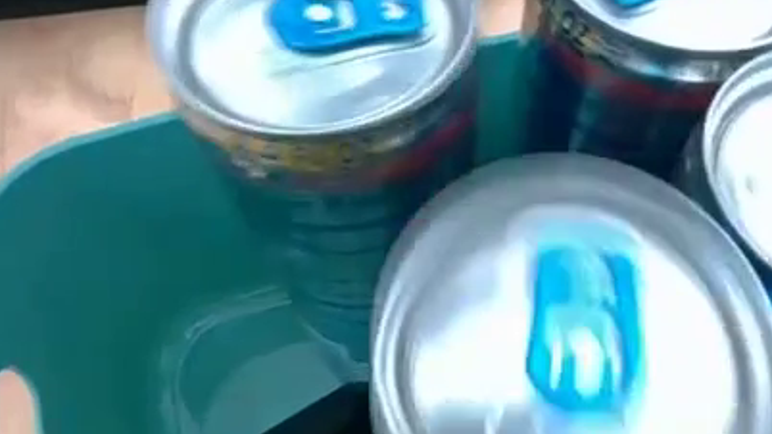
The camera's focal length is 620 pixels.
Lateral offset, tool tip to the blue-tabbed can @ (577, 360) (centimeters)? Right: 0.1 centimeters
in gripper frame, up/down to the blue-tabbed can @ (577, 360) (centimeters)? Up: 2.2 centimeters
